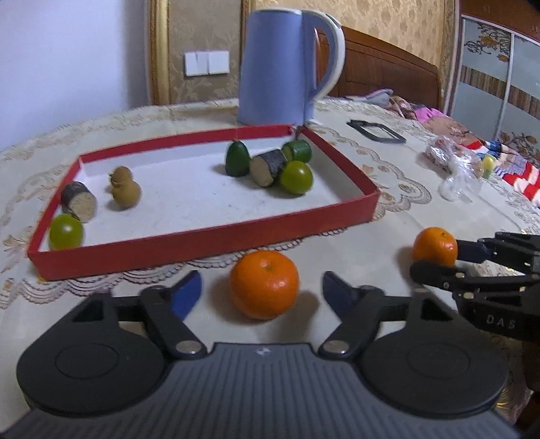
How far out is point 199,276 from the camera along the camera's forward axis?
0.136 meters

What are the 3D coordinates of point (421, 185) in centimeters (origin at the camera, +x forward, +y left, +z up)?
(30.8, -22.8, 4.0)

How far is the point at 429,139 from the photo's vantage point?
518 millimetres

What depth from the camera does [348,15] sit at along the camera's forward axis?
1004 mm

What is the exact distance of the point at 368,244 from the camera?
21.0cm

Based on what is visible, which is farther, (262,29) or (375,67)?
(375,67)

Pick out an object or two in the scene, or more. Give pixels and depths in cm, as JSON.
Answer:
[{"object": "blue electric kettle", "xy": [287, 68], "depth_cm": 37.5}, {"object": "red tray", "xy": [202, 243], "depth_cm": 17.5}, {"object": "knotted plastic bag", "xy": [455, 165], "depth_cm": 31.7}]

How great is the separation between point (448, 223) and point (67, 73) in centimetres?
110.8

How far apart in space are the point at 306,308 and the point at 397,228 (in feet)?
0.454

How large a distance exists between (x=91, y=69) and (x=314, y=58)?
793mm

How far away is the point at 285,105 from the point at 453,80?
3.121m

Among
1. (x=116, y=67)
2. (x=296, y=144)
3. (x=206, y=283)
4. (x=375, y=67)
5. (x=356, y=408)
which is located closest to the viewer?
(x=356, y=408)

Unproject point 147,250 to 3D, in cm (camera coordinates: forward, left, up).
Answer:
(16.3, 8.1, -2.6)

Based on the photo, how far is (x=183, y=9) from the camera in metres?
0.630

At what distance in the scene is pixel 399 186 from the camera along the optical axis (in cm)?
29.9

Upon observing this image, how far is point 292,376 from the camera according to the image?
0.049 meters

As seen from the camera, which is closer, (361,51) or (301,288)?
(301,288)

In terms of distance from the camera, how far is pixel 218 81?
2.828 feet
